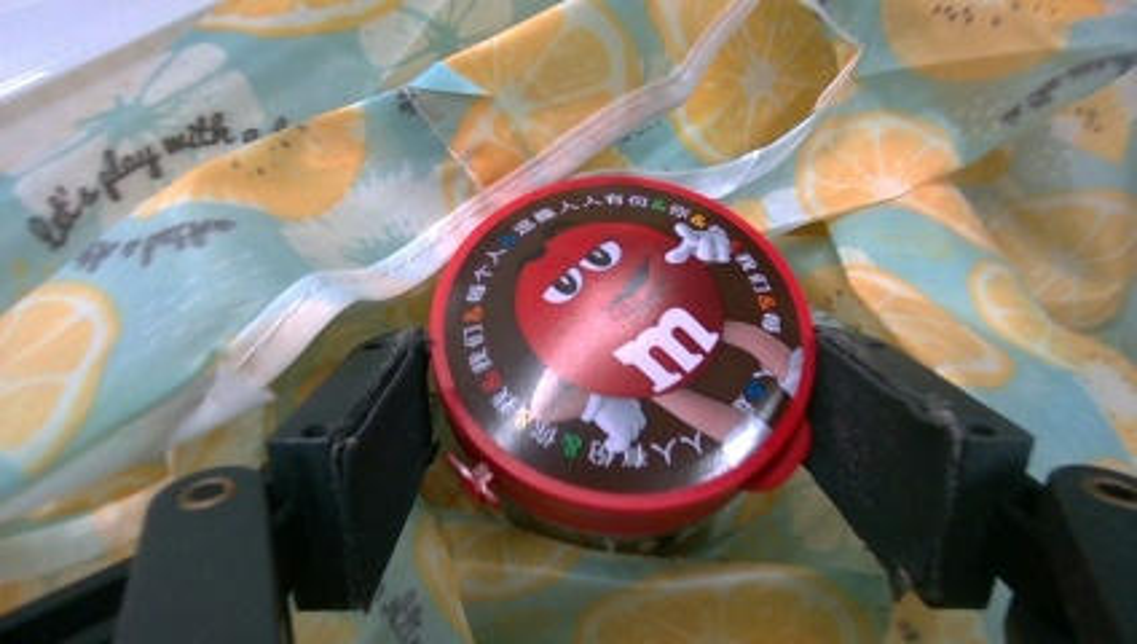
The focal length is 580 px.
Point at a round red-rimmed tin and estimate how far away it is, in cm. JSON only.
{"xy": [626, 350], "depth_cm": 8.1}
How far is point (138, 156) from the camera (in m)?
0.097
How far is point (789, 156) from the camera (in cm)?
14.1
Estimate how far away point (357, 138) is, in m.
0.107
